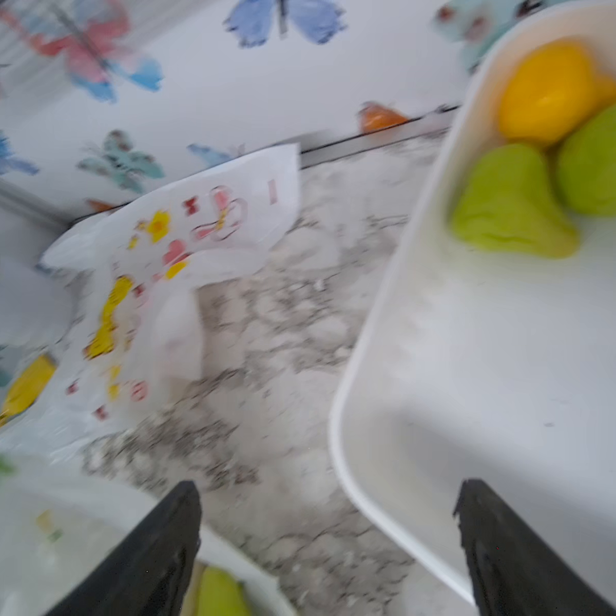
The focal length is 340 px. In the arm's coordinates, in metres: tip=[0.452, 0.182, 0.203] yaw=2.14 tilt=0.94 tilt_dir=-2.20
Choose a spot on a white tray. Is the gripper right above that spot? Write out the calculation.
White tray: at (602, 379)
Going straight down, the gripper lands at: (437, 475)
Gap right in the picture ≈ 0.111 m
Gap up in the picture ≈ 0.057 m
Picture right, in the arm's axes = (cos(yaw), sin(yaw)) = (cos(2.14), sin(2.14)) = (-0.539, 0.842)
Picture up, in the arm's axes = (-sin(yaw), cos(yaw)) = (-0.842, -0.539)
Move = gap right × picture right + gap up × picture up = 0.111 × (-0.539, 0.842) + 0.057 × (-0.842, -0.539) = (-0.108, 0.063) m
New position = tip + move = (0.452, 0.182) + (-0.108, 0.063) = (0.344, 0.245) m
Length of the move = √((-0.108)² + 0.063²) = 0.125 m
Lined up (within 0.02 m)? 0.125 ≥ 0.02, so no
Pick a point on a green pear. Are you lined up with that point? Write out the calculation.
Green pear: at (507, 214)
Going straight down, the gripper lands at: (437, 475)
Gap right in the picture ≈ 0.073 m
Gap up in the picture ≈ 0.154 m
Picture right, in the arm's axes = (cos(yaw), sin(yaw)) = (cos(2.14), sin(2.14)) = (-0.539, 0.842)
Picture up, in the arm's axes = (-sin(yaw), cos(yaw)) = (-0.842, -0.539)
Move = gap right × picture right + gap up × picture up = 0.073 × (-0.539, 0.842) + 0.154 × (-0.842, -0.539) = (-0.169, -0.022) m
New position = tip + move = (0.452, 0.182) + (-0.169, -0.022) = (0.283, 0.160) m
Length of the move = √((-0.169)² + (-0.022)²) = 0.170 m
Lined up (within 0.02 m)? 0.170 ≥ 0.02, so no
